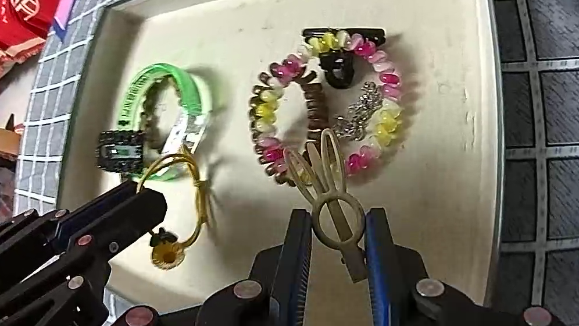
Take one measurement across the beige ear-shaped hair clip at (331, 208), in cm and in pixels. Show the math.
True size ≈ 5.6 cm
Endpoints: (307, 144), (359, 281)
Size in pixels = √((359 - 307)² + (281 - 144)²) = 147 px
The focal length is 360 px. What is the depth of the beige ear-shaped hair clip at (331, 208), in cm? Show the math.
Depth = focal length × true size / size in pixels = 360 × 5.6 / 147 = 13.7 cm
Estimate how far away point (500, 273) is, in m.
0.140
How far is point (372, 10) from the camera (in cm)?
19.2
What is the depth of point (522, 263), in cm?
13.7
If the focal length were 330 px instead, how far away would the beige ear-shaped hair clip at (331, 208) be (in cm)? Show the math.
Depth = focal length × true size / size in pixels = 330 × 5.6 / 147 = 12.6 cm
